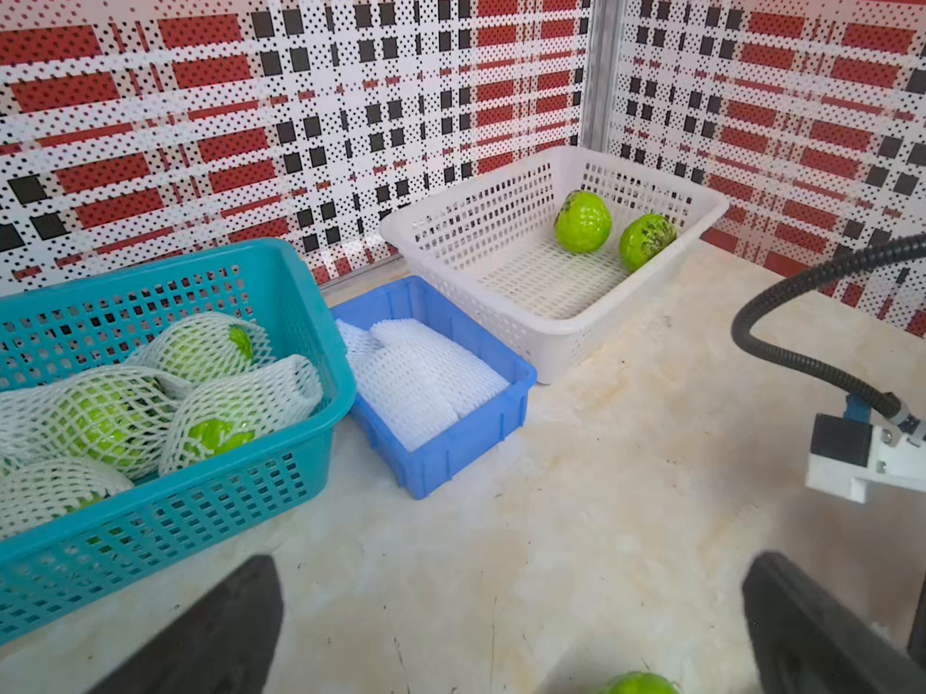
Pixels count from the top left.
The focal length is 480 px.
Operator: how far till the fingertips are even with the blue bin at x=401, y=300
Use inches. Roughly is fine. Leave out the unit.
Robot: 16
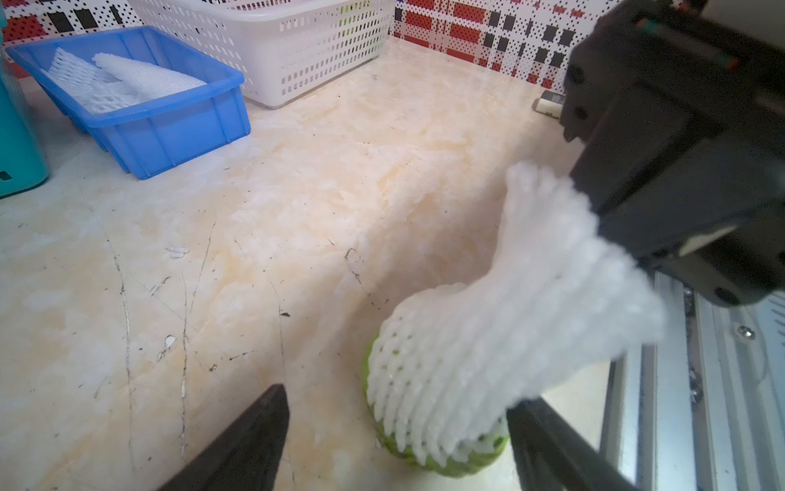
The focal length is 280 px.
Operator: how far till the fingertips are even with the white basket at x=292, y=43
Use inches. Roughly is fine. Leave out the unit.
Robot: 13
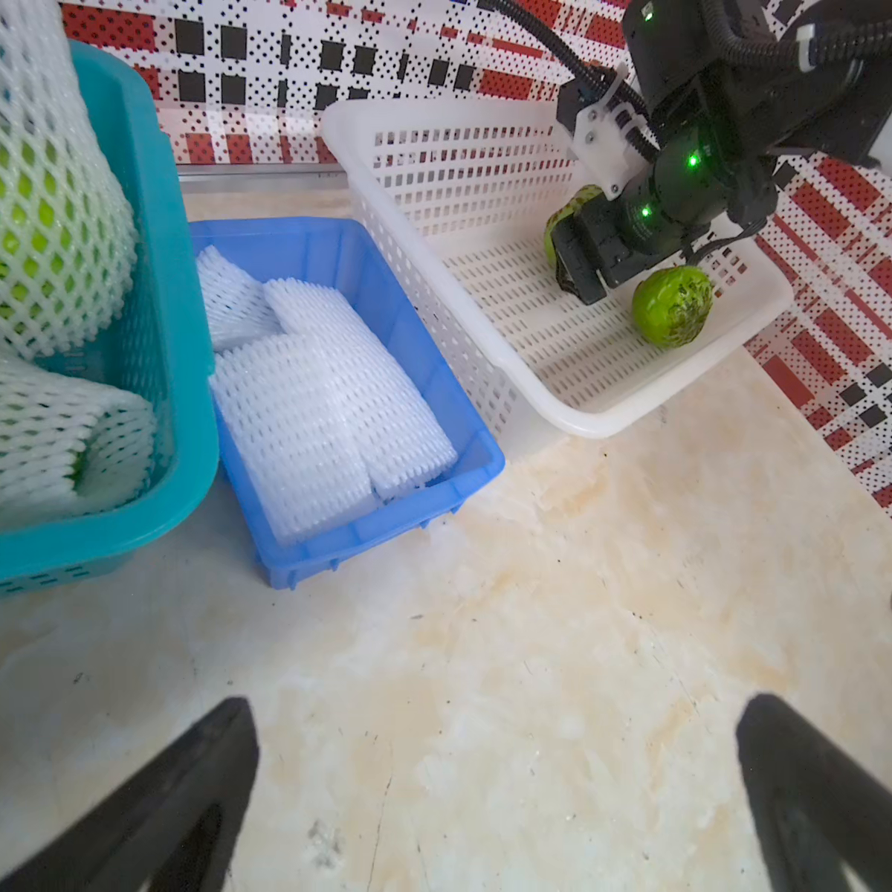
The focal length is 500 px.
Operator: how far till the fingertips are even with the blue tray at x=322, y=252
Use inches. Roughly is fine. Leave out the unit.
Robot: 11
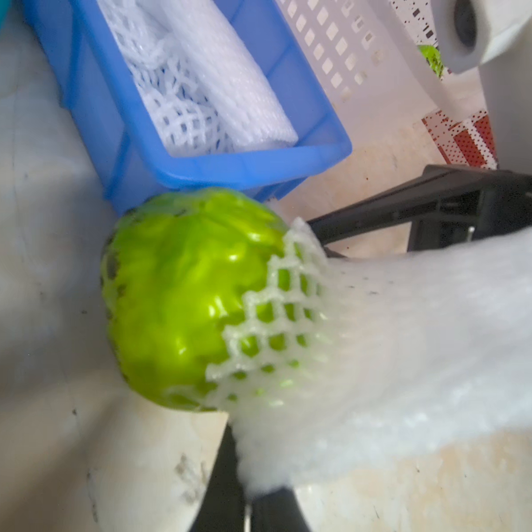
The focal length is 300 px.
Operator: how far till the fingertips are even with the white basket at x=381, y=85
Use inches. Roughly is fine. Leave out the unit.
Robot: 6
